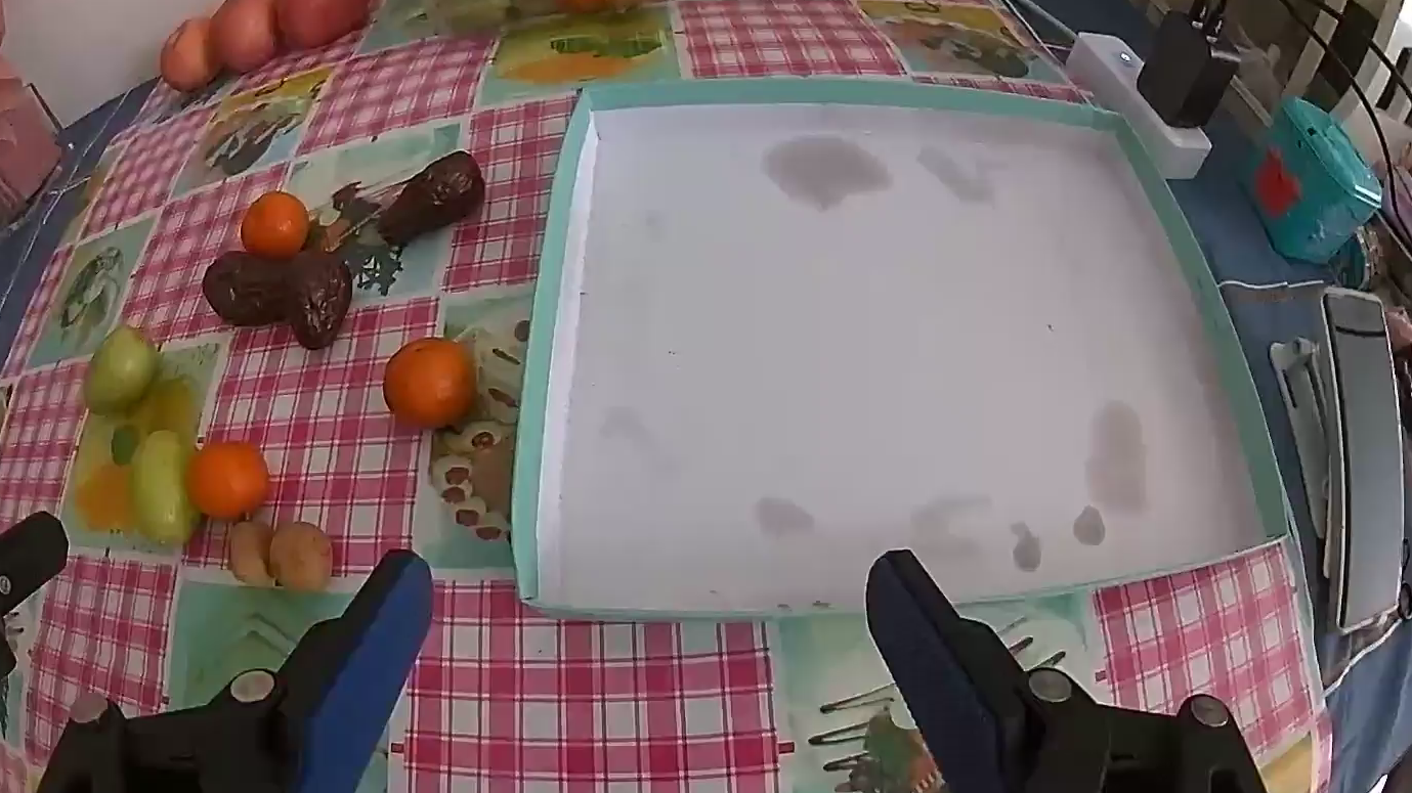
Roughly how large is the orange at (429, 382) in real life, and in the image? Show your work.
True span: about 3.3 cm
Edge pixels: (429, 337), (429, 428)
Span in the image = 428 - 337 = 91 px
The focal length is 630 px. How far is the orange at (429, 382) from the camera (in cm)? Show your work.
Distance from the camera = focal length * true span / span in the image = 630 * 3.3 / 91 = 22.8 cm
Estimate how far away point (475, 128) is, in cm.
31.3
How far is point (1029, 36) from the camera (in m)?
0.334
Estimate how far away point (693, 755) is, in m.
0.169
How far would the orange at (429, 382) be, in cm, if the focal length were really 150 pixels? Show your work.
Distance from the camera = focal length * true span / span in the image = 150 * 3.3 / 91 = 5.4 cm
